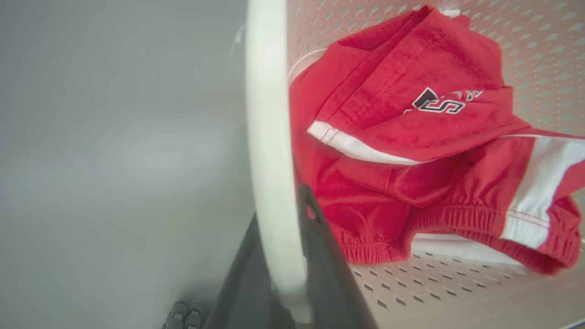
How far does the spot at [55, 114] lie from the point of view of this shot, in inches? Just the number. 10.1
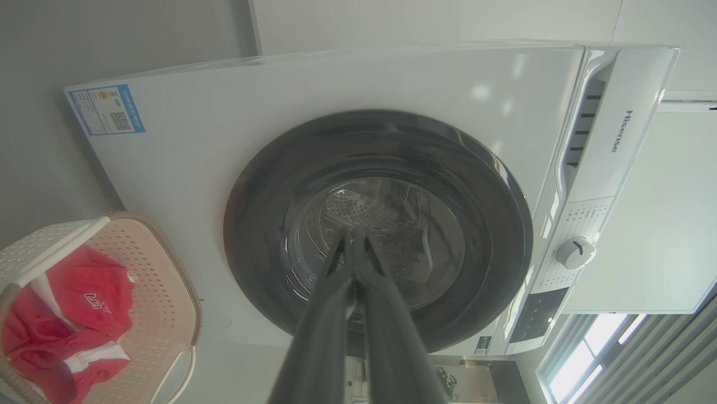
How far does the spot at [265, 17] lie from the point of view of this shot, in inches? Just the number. 35.4
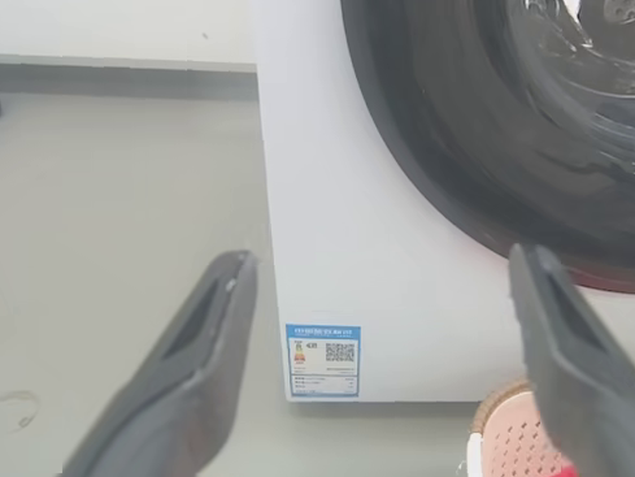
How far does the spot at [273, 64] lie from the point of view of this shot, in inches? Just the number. 16.3
